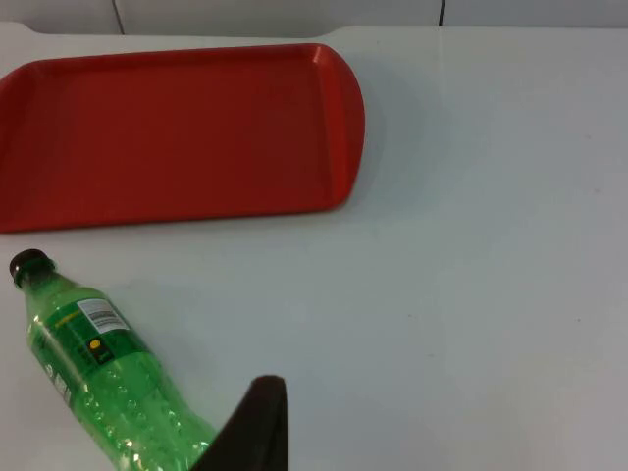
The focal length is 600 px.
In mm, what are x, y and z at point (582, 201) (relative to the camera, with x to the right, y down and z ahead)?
(233, -44, 522)

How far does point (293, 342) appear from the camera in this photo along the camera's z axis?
0.44m

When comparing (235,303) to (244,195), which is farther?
(244,195)

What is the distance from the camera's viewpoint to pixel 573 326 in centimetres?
44.3

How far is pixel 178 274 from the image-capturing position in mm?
490

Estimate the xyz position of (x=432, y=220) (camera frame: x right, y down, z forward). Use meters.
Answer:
(0.103, -0.028, 0.515)

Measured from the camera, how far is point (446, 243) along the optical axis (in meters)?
0.50

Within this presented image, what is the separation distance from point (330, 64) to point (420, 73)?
0.327 ft

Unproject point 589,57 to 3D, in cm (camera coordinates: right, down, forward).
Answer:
(30.1, -21.3, 65.8)

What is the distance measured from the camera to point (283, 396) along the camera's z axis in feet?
0.35

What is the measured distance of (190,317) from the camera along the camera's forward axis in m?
0.46

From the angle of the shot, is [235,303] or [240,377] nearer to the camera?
[240,377]

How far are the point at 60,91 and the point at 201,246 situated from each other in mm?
284

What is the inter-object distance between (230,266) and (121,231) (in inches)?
4.26

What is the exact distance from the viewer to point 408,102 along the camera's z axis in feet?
2.04

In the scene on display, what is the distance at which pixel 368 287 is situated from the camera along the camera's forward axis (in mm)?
472

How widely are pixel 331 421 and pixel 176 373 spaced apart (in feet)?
0.39

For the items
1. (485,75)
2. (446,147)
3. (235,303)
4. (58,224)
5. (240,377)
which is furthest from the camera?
(485,75)

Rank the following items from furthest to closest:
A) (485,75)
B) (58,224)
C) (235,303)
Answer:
(485,75) > (58,224) > (235,303)

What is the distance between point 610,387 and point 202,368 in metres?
0.28

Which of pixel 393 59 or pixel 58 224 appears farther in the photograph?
pixel 393 59

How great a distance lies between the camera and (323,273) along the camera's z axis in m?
0.48

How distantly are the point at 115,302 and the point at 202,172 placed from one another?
0.15 metres
